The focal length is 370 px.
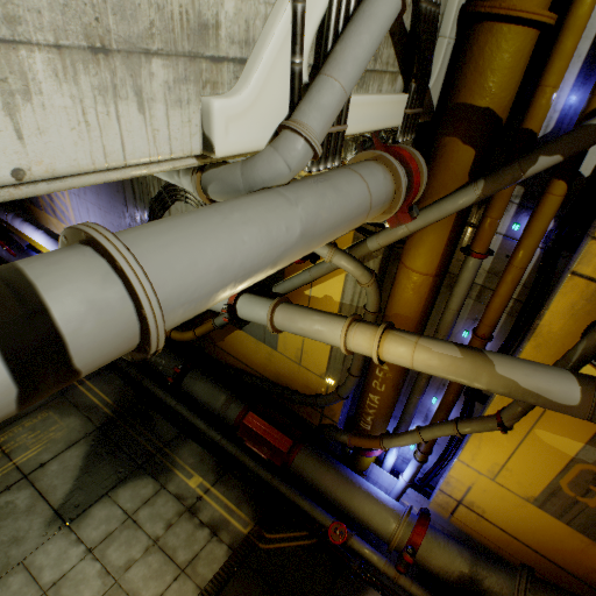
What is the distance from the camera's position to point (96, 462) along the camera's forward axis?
8.13 meters

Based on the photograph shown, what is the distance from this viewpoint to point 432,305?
5.74 m

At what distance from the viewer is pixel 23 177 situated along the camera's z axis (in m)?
1.58

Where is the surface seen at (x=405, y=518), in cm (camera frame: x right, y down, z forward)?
(203, 412, 674)

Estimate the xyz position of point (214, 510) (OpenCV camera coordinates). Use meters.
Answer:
(-1.63, 4.26, 7.49)

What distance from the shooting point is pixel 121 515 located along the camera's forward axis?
24.0ft

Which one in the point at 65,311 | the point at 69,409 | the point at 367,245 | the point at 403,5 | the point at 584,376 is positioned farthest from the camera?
the point at 69,409

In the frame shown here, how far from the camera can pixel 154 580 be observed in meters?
6.48

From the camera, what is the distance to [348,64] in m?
2.38

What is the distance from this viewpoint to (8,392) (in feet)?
4.13

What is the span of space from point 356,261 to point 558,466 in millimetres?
4482

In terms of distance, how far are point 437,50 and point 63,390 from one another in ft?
34.3

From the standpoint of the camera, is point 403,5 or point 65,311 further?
point 403,5

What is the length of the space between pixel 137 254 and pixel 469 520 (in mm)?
8257

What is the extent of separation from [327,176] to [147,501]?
7.61 meters

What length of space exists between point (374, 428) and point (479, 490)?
218 cm

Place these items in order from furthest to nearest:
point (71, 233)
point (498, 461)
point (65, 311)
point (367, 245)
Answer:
point (498, 461)
point (367, 245)
point (71, 233)
point (65, 311)

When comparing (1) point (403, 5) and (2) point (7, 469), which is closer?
(1) point (403, 5)

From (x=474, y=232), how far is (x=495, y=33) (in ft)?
7.93

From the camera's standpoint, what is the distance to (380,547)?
23.3 ft

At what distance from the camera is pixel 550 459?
552 cm

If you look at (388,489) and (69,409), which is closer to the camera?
(388,489)

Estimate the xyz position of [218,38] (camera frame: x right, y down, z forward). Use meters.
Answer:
(-0.40, -1.34, 1.99)
